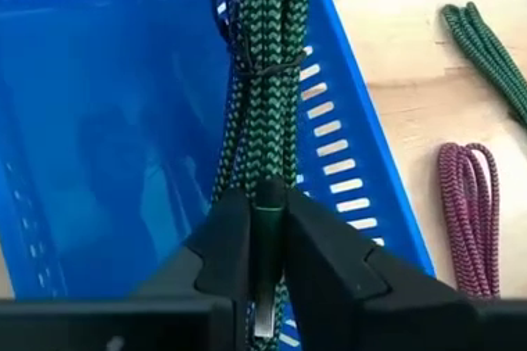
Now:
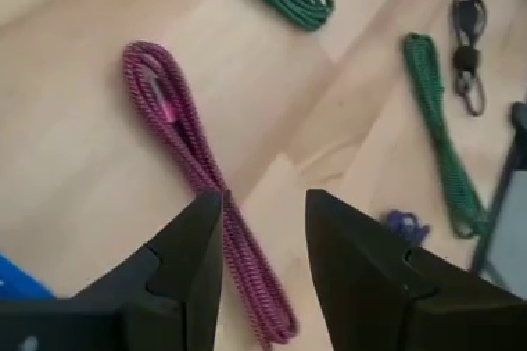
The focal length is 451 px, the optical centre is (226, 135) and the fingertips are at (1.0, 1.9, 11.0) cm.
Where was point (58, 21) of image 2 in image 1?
[404, 101]
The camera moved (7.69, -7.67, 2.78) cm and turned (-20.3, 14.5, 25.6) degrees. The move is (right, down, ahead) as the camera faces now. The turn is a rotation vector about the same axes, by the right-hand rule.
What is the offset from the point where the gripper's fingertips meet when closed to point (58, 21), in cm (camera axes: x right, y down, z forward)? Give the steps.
Same point in image 1: (404, 101)
Lens distortion: small
Corrected for the turn = (404, 101) rotated by (20.3, -14.5, -25.6) degrees = (227, -115)
Shift in x = 227 - 58 = 169 px
Pixels from centre = 227 - 226 = 1 px
Depth = (focal length * move right - pixels from centre * move ahead) / shift = (451 * 7.69 - 1 * 2.78) / 169 = (3468.19 - 2.78) / 169 = 3465.41 / 169 = 20.5 cm
Right of the camera = (x - centre x) * depth / focal length = (58 - 226) * 20.5 / 451 = -7.6 cm
Down from the camera = (y - centre y) * depth / focal length = (21 - 135) * 20.5 / 451 = -5.2 cm
Offset = (right, down, depth) - fingertips = (-7.6, -5.2, 20.5) - (1.0, 1.9, 11.0) = (-8.6, -7.1, 9.5) cm
Is that point where the fingertips would close? no
